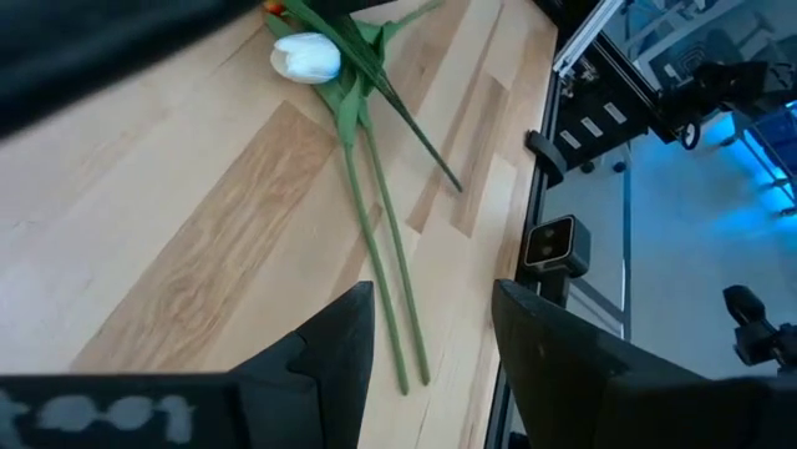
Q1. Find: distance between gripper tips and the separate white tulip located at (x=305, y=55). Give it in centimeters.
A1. 21.2

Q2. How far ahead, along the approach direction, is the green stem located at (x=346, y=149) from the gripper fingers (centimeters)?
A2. 19.6

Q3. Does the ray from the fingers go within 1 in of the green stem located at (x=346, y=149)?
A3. No.

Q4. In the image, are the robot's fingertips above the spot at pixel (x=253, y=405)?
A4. Yes.

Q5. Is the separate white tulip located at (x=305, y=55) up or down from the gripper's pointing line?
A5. up

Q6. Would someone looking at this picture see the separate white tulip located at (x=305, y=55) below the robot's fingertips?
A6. No.

